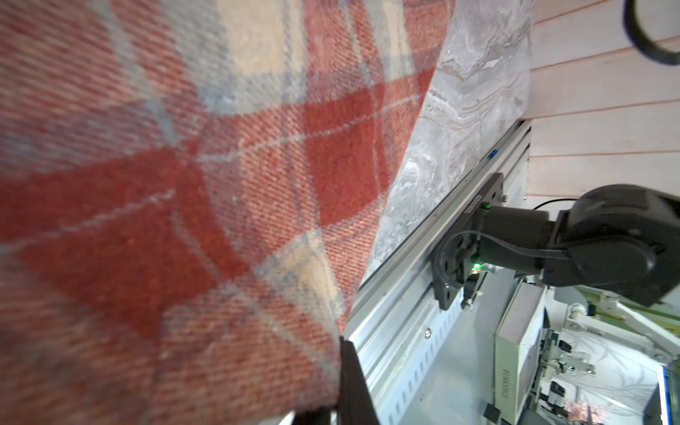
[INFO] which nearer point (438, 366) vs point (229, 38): point (229, 38)
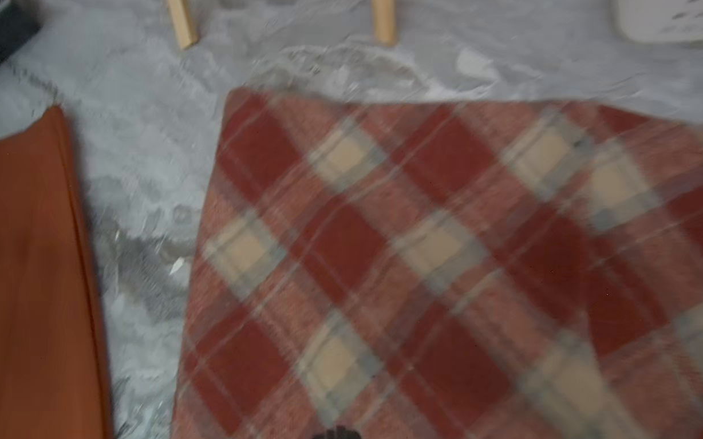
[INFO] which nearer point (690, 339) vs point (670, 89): point (690, 339)
